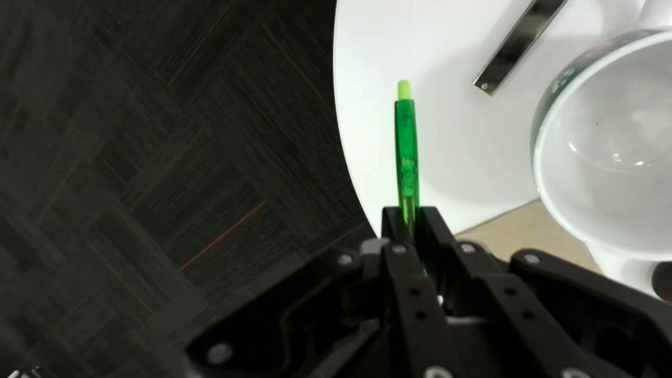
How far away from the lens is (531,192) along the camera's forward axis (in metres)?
0.305

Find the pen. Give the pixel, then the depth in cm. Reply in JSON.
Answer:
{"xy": [408, 149], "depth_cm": 16.9}

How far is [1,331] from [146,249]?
5.077 feet

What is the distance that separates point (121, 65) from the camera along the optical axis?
50.43 inches

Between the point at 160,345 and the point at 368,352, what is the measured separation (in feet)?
6.820

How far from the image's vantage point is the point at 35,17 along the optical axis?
1.313 m

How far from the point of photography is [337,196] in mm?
1200

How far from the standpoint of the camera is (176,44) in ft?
3.879

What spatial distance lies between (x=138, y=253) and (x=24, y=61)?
825mm

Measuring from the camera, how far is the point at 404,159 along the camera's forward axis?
0.555ft

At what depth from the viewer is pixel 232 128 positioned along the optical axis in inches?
48.69

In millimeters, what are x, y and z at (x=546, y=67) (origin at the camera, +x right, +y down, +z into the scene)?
(144, -86, 267)

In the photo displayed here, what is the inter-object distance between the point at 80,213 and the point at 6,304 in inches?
43.00

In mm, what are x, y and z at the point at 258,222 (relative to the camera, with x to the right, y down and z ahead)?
(-286, 111, 1349)

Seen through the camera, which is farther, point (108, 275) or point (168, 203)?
point (108, 275)

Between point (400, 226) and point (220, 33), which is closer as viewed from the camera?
point (400, 226)

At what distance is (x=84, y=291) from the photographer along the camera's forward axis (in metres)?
1.871

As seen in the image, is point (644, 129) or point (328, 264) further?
point (644, 129)

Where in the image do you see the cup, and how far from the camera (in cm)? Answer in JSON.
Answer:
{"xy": [619, 147], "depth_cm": 26.9}

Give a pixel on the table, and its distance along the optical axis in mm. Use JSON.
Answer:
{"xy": [353, 100], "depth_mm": 321}
